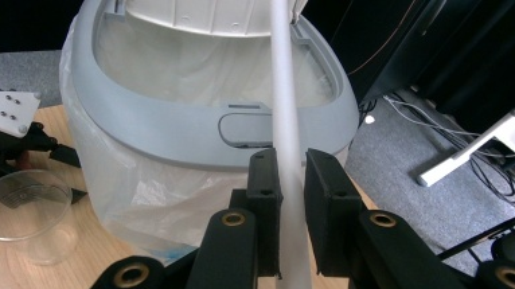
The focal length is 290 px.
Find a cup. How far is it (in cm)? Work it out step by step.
Pixel: (26, 218)
Edge pixels: (27, 171), (27, 257)
Span in pixels = 257 - 171 = 86 px
Actual span ~ 8.1 cm
Depth = focal length * actual span / span in pixels = 290 * 8.1 / 86 = 27.3 cm
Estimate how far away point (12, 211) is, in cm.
28.6
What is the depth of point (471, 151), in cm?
154.3
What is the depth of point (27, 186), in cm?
28.5
